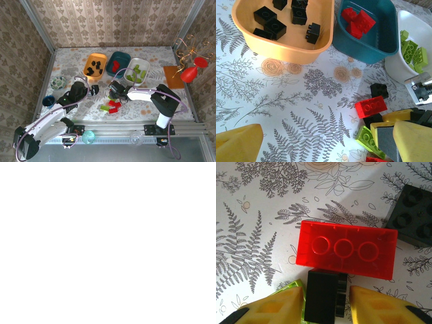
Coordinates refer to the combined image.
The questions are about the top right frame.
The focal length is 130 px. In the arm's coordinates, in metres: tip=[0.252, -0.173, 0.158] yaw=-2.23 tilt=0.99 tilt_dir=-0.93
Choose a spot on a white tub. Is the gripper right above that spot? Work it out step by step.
White tub: pixel (395, 67)
Going straight down, the gripper lands at: (294, 140)
Gap right in the image ≈ 0.221 m
Gap up in the image ≈ 0.164 m
Image right, in the arm's axes = (cos(yaw), sin(yaw)) = (cos(-2.23), sin(-2.23)) = (-0.612, -0.790)
Image up, in the arm's axes = (-sin(yaw), cos(yaw)) = (0.790, -0.612)
Move = gap right × image right + gap up × image up = 0.221 × (-0.612, -0.790) + 0.164 × (0.790, -0.612) = (-0.006, -0.275) m
New position = tip + move = (0.252, -0.173) + (-0.006, -0.275) = (0.246, -0.448) m
Length of the move = √((-0.006)² + (-0.275)²) = 0.275 m
Lined up (within 0.02 m)? 0.275 ≥ 0.02, so no
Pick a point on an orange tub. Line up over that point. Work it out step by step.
Orange tub: pixel (283, 50)
Going straight down, the gripper lands at: (294, 140)
Gap right in the image ≈ -0.039 m
Gap up in the image ≈ 0.129 m
Image right, in the arm's axes = (cos(yaw), sin(yaw)) = (cos(-2.23), sin(-2.23)) = (-0.612, -0.790)
Image up, in the arm's axes = (-sin(yaw), cos(yaw)) = (0.790, -0.612)
Move = gap right × image right + gap up × image up = -0.039 × (-0.612, -0.790) + 0.129 × (0.790, -0.612) = (0.126, -0.048) m
New position = tip + move = (0.252, -0.173) + (0.126, -0.048) = (0.378, -0.221) m
Length of the move = √(0.126² + (-0.048)²) = 0.135 m
Lined up to begin with (within 0.02 m)? 0.135 ≥ 0.02, so no
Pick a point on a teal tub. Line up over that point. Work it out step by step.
Teal tub: pixel (364, 50)
Going straight down, the gripper lands at: (294, 140)
Gap right in the image ≈ 0.125 m
Gap up in the image ≈ 0.178 m
Image right, in the arm's axes = (cos(yaw), sin(yaw)) = (cos(-2.23), sin(-2.23)) = (-0.612, -0.790)
Image up, in the arm's axes = (-sin(yaw), cos(yaw)) = (0.790, -0.612)
Move = gap right × image right + gap up × image up = 0.125 × (-0.612, -0.790) + 0.178 × (0.790, -0.612) = (0.064, -0.208) m
New position = tip + move = (0.252, -0.173) + (0.064, -0.208) = (0.316, -0.381) m
Length of the move = √(0.064² + (-0.208)²) = 0.218 m
Lined up to begin with (within 0.02 m)? 0.218 ≥ 0.02, so no
